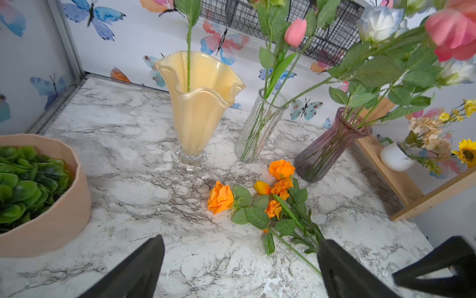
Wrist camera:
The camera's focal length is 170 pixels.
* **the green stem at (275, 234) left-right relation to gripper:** right
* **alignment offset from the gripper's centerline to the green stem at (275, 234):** right 0.08 m; down 0.23 m
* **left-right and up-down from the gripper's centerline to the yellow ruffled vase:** left 0.07 m; up 0.03 m
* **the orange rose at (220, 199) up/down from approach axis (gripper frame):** down 0.15 m
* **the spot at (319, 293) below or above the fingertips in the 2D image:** below
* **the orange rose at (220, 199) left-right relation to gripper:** left
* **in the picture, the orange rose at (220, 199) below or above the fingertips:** above
